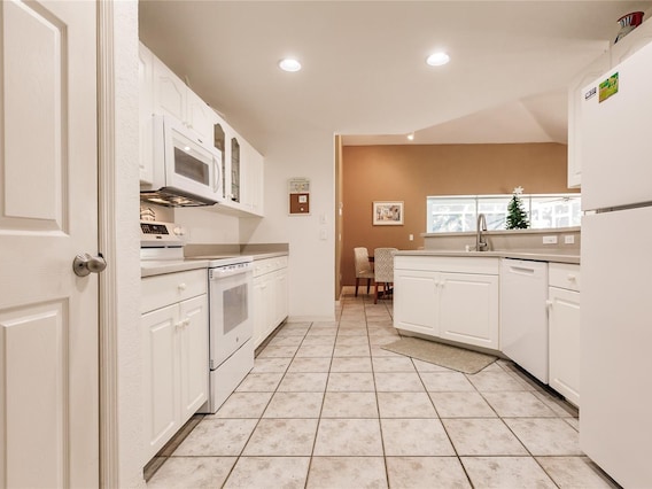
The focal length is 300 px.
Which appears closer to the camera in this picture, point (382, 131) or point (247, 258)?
point (247, 258)

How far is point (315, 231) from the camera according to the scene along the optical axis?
12.1ft

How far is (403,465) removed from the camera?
1254 mm

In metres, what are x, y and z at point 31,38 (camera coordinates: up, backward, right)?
(0.51, -0.79, -0.73)

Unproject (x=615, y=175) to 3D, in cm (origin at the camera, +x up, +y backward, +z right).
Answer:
(25, -104, 105)

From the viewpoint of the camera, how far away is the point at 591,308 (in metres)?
1.16

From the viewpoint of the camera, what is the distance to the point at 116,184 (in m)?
1.05

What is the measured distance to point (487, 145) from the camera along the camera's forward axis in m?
6.19

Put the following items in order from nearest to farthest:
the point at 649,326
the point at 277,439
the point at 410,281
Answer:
the point at 649,326 → the point at 277,439 → the point at 410,281

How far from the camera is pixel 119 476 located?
3.38 ft

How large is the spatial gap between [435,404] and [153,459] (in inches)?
56.7

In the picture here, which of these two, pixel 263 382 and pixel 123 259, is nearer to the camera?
pixel 123 259

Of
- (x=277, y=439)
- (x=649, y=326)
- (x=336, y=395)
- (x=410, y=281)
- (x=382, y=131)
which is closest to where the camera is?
(x=649, y=326)

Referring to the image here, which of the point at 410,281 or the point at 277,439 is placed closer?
the point at 277,439

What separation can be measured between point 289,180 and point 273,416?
105 inches

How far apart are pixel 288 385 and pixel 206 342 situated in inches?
26.7

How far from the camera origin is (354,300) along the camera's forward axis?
17.4 ft

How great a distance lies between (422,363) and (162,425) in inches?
71.3

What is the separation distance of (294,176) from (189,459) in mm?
2962

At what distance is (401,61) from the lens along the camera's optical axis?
7.33 feet

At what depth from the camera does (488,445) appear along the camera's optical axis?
1.36 metres

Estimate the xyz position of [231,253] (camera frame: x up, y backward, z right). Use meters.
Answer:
(-0.10, -3.44, -1.05)

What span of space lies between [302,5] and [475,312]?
98.3 inches
